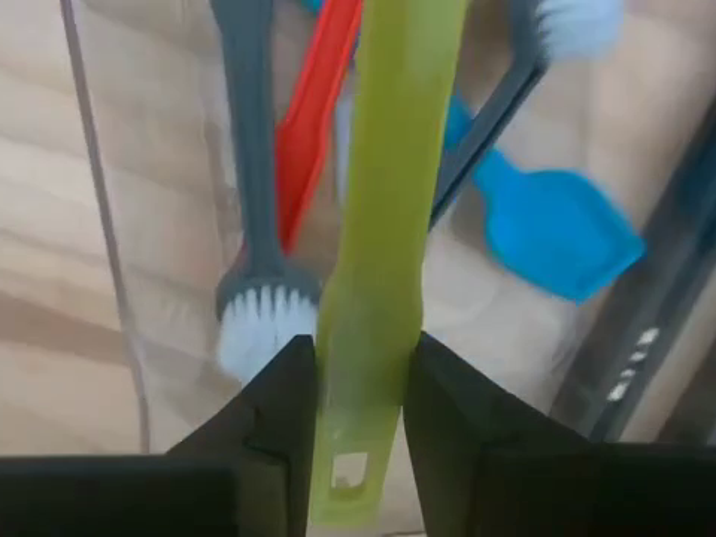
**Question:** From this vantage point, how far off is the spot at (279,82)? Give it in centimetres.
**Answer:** ~17 centimetres

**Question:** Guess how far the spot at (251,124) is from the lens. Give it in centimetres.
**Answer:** ~16 centimetres

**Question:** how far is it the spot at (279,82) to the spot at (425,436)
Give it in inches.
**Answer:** ~5 inches

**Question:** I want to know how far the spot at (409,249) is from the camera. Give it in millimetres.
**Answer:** ~80 millimetres

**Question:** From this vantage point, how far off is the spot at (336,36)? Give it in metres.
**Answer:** ~0.16 metres

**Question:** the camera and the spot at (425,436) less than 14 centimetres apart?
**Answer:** yes

